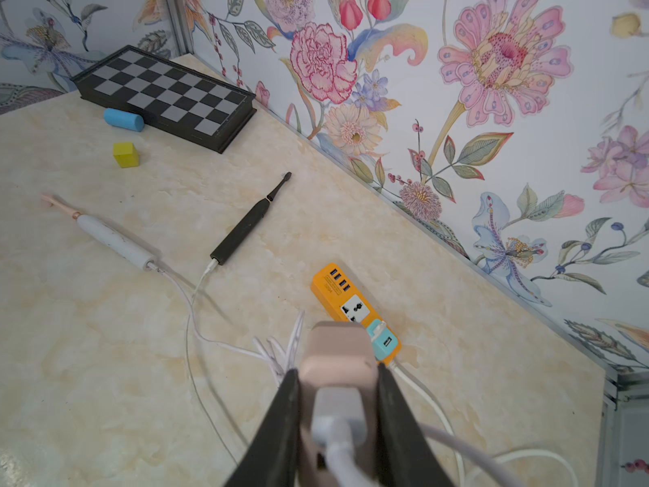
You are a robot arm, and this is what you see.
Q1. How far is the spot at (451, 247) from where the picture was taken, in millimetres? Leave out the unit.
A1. 545

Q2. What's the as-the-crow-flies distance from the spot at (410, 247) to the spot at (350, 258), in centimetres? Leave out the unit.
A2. 12.5

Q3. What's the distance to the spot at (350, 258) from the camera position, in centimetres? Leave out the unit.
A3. 48.8

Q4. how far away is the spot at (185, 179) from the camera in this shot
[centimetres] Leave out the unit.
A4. 51.5

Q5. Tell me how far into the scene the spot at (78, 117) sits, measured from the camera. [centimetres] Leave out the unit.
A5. 54.8

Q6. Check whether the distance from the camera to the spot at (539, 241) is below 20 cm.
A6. Nope

